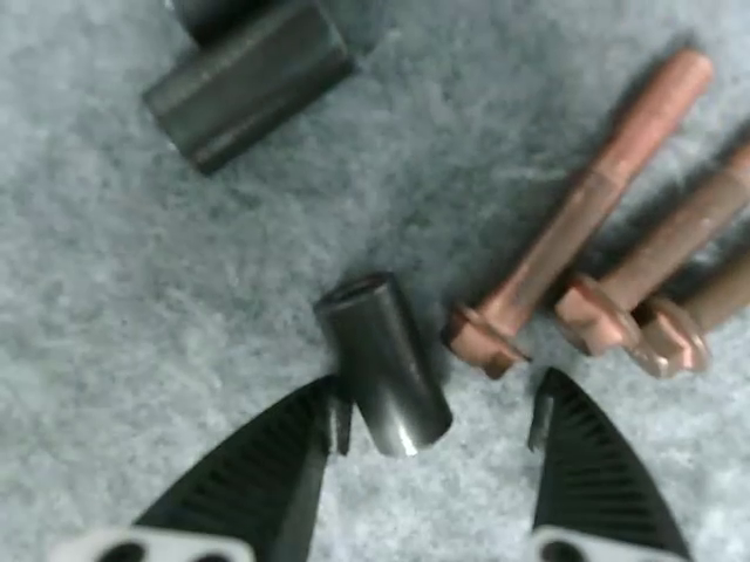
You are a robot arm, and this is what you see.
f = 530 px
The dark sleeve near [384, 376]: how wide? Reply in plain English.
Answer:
The estimated width of the dark sleeve near [384, 376] is 0.018 metres.
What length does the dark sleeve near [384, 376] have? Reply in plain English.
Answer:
The object referred to as the dark sleeve near [384, 376] is roughly 0.037 metres long.
